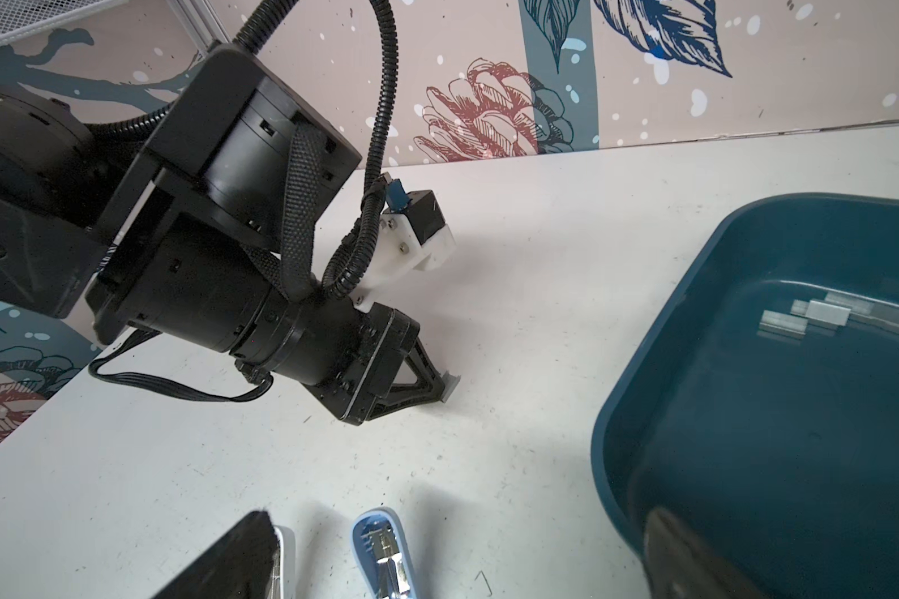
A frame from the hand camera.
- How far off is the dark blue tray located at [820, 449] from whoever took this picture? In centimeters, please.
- Approximately 20.7 cm
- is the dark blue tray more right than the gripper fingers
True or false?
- True
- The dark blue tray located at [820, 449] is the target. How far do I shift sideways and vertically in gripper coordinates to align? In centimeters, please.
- 19.9 cm right, then 6.9 cm down
